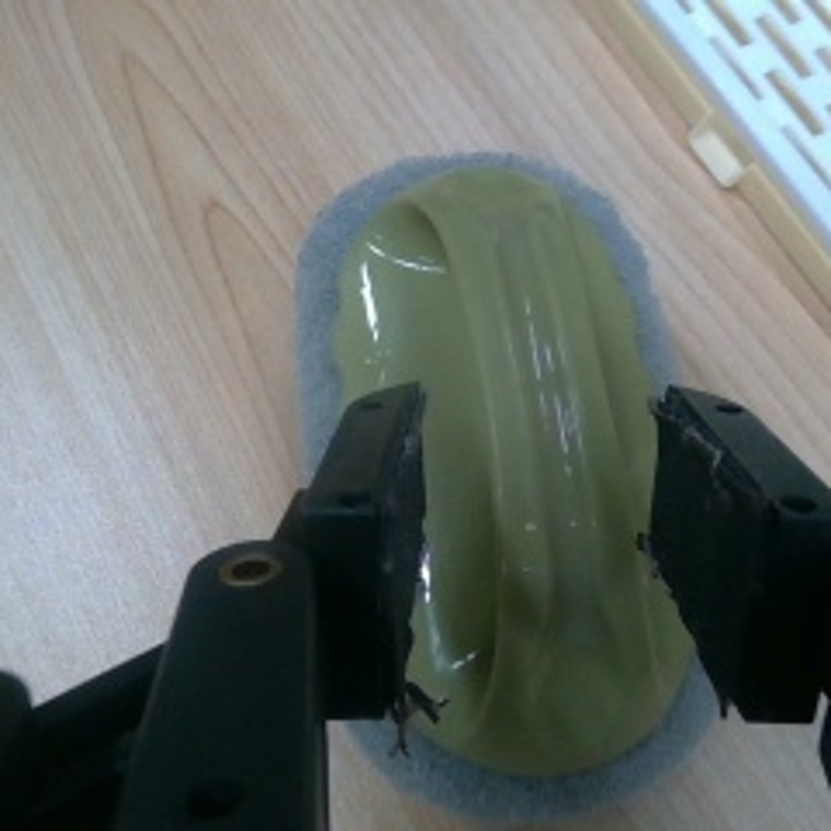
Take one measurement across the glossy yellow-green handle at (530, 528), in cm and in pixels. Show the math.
True size: about 10.9 cm
Opposite edges: (447, 177), (587, 767)
Apparent size = sqrt((587 - 447)^2 + (767 - 177)^2) = 606 px
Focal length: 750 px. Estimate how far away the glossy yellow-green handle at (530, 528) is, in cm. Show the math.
Depth = focal length * true size / apparent size = 750 * 10.9 / 606 = 13.5 cm
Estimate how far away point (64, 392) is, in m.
0.165
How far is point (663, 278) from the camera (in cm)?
19.0
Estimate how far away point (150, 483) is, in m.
0.161
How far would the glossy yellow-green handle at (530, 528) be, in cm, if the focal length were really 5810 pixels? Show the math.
Depth = focal length * true size / apparent size = 5810 * 10.9 / 606 = 104.5 cm
